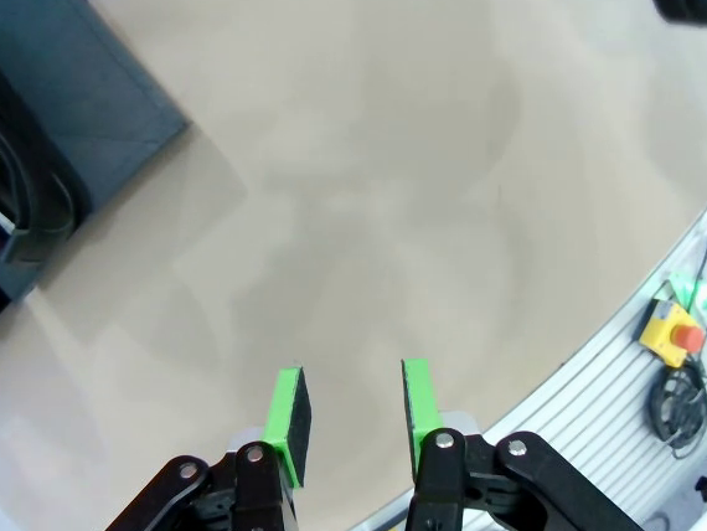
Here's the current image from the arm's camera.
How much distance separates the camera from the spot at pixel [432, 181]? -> 39.6 centimeters
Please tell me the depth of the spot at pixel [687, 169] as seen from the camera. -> 42.9 centimeters
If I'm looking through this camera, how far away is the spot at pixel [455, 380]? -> 41.5 centimeters
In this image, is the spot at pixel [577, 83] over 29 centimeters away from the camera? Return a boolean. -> True
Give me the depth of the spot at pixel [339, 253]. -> 39.2 centimeters
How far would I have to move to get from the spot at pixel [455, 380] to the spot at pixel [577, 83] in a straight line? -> 32.9 centimeters
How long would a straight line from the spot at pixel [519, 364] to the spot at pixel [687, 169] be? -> 32.0 centimeters
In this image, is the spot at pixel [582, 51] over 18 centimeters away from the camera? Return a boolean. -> True
